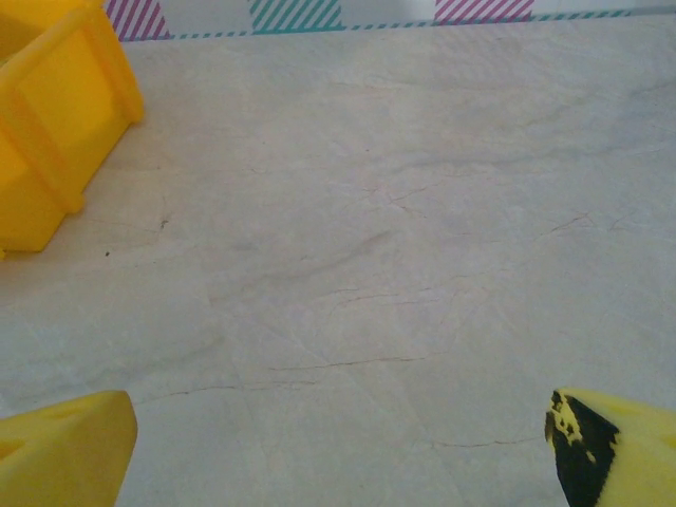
<question>Between the spot at pixel (598, 453) and the spot at pixel (636, 83), how much farther out is the latter?</question>
<answer>206 mm</answer>
<question>Between the spot at pixel (352, 324) and the spot at pixel (203, 73), how much farther out is the latter?</question>
<answer>157 mm</answer>
<question>Between the spot at pixel (450, 42) and the spot at pixel (221, 33), how much farther out is the latter?</question>
<answer>73 mm</answer>
<question>What's the camera's distance to the spot at pixel (287, 303)?</question>
<answer>191 mm</answer>
<question>Taking depth into account, what's the distance between the spot at pixel (450, 42) and the spot at pixel (221, 33)?</question>
<answer>227 mm</answer>
